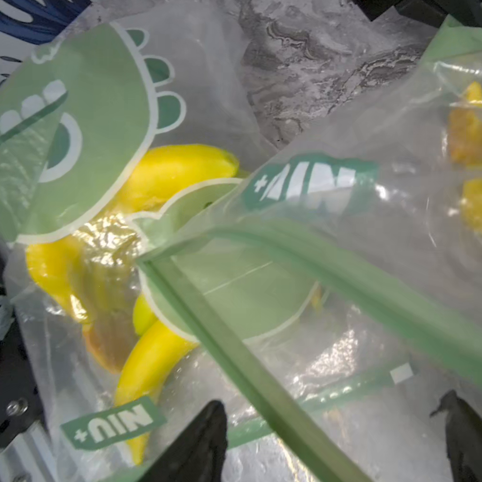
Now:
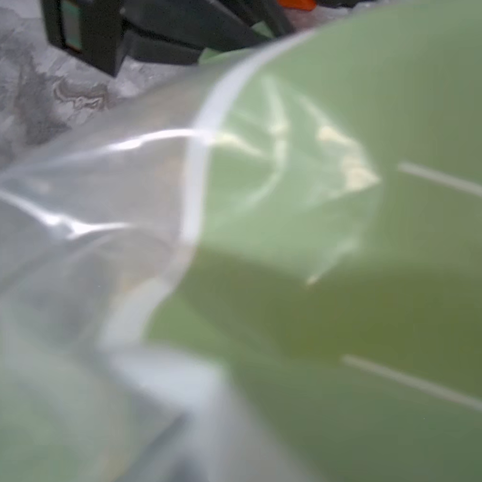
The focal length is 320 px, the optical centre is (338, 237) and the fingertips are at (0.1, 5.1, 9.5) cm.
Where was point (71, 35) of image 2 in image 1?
out of view
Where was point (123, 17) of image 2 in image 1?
out of view
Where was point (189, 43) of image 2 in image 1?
[444, 10]
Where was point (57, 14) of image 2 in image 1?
out of view
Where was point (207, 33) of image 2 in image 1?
[461, 7]
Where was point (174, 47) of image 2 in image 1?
[433, 10]
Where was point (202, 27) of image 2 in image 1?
[462, 2]
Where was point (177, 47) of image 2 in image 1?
[434, 11]
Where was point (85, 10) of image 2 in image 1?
out of view
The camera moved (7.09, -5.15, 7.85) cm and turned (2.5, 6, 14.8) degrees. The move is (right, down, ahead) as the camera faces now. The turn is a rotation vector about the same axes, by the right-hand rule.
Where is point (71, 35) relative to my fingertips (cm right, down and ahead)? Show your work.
Match in image 1: out of view, so can't triangulate
Depth ≈ 13.8 cm
Right of the camera ≈ -11.6 cm
Down from the camera ≈ -8.1 cm
Offset = (right, down, depth) − fingertips = (-11.6, -8.1, 13.8) − (0.1, 5.1, 9.5) = (-11.7, -13.2, 4.3) cm
Between the fingers? no
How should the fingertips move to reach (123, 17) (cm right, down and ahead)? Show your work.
Match in image 1: out of view, so can't triangulate
Depth ≈ 12.7 cm
Right of the camera ≈ -8.5 cm
Down from the camera ≈ -8.2 cm
Offset = (right, down, depth) − fingertips = (-8.5, -8.2, 12.7) − (0.1, 5.1, 9.5) = (-8.6, -13.3, 3.2) cm
Between the fingers? no
